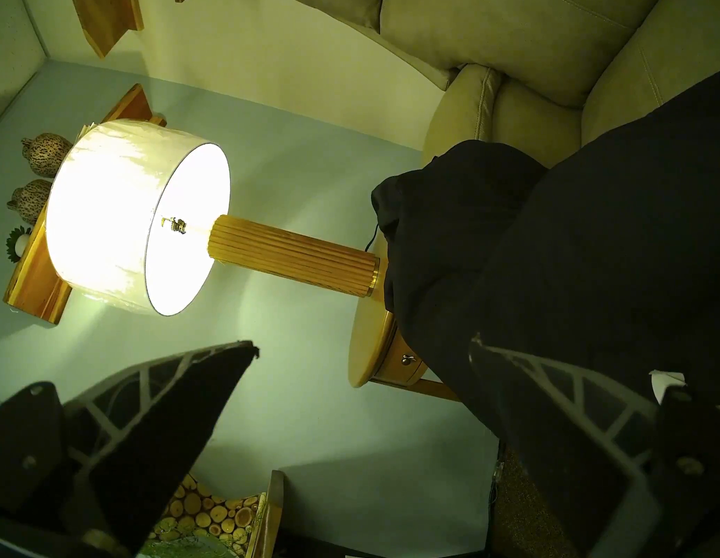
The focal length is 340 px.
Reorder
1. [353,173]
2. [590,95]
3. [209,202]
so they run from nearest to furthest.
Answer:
[590,95]
[209,202]
[353,173]

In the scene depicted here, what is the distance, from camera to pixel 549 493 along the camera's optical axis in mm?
76

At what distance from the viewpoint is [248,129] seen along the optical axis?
140.4 cm

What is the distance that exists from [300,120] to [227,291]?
32.95 inches

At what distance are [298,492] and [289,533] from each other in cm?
14.3

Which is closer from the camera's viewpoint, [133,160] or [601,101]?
[601,101]

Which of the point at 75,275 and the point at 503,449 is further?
the point at 503,449

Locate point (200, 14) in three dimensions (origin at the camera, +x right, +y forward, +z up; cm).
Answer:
(-60.2, 108.1, 98.7)

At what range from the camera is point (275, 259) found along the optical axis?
0.828 meters

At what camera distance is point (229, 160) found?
4.386 feet

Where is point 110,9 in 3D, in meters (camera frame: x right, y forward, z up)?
(-0.927, 0.963, 0.982)

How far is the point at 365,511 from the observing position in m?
1.032

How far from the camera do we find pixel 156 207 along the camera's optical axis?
62.6 centimetres

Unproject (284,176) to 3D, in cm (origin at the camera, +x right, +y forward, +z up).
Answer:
(-30.9, 136.1, 42.2)

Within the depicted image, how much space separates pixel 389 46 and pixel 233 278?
2.911 feet

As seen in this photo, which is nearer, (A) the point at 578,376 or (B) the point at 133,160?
(A) the point at 578,376

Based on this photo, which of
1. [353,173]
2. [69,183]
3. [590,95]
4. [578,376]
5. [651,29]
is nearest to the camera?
[578,376]

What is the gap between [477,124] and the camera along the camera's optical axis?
43.5 cm

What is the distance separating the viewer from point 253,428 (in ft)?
3.445

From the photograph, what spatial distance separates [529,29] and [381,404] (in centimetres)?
108.2

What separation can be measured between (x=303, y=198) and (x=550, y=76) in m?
1.027

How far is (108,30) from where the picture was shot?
1.008 meters

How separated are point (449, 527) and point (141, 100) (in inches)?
75.72
